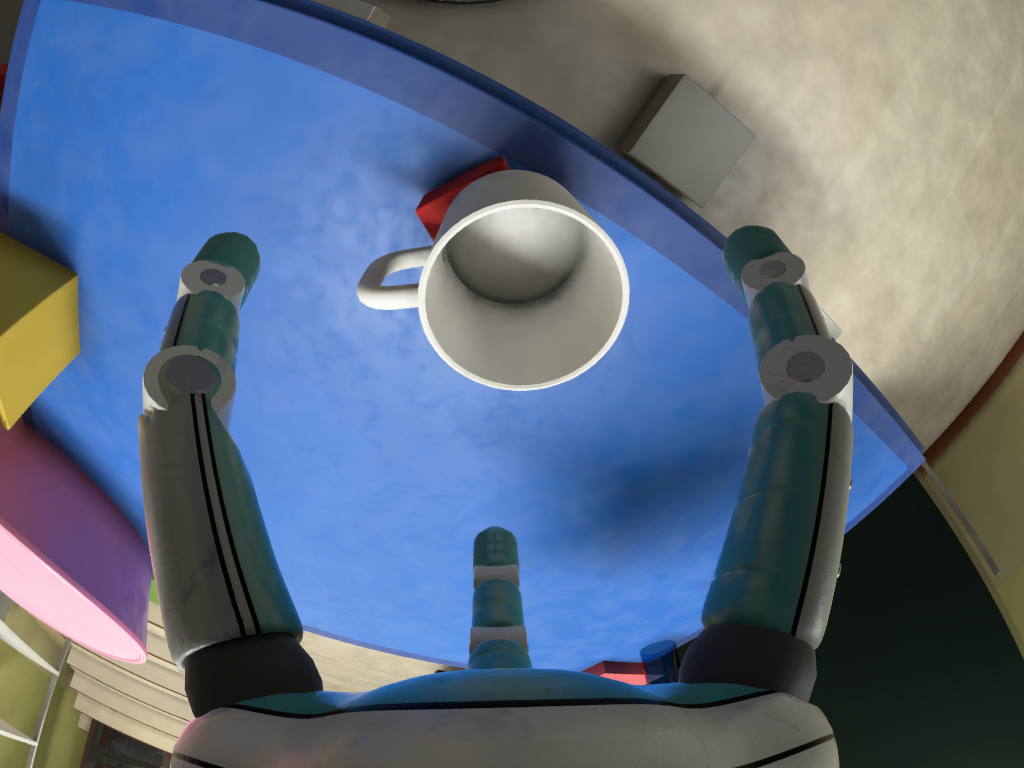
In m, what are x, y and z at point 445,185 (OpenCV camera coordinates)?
(-0.043, -0.127, 0.272)

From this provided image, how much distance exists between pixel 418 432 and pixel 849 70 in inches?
52.59

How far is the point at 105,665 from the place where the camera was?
6.320 ft

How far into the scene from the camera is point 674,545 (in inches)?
21.55

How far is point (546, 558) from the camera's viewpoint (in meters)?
0.542

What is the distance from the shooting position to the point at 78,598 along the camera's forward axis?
35.1 centimetres

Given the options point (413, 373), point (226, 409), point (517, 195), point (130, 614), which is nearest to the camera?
point (226, 409)

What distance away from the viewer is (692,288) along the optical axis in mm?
334

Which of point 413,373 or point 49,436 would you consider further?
point 49,436

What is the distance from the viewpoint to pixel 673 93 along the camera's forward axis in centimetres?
76.9

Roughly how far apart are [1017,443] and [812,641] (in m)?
2.684

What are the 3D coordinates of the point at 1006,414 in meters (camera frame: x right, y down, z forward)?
(2.465, 0.152, 1.308)

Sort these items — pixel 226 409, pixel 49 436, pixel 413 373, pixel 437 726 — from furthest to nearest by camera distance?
1. pixel 49 436
2. pixel 413 373
3. pixel 226 409
4. pixel 437 726

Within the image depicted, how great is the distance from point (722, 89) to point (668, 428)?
2.947 ft

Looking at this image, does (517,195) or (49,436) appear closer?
(517,195)

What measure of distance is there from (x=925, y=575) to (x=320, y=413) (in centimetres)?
155.9

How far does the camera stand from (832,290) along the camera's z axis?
3.766 feet

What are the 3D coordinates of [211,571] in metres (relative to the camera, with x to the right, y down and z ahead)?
(-0.038, 0.023, 0.045)

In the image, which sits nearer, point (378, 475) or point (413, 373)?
point (413, 373)

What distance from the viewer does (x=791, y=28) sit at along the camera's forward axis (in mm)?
715

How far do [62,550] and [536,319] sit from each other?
61.7cm

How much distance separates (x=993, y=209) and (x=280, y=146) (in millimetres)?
2136

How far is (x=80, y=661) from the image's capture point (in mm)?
1801
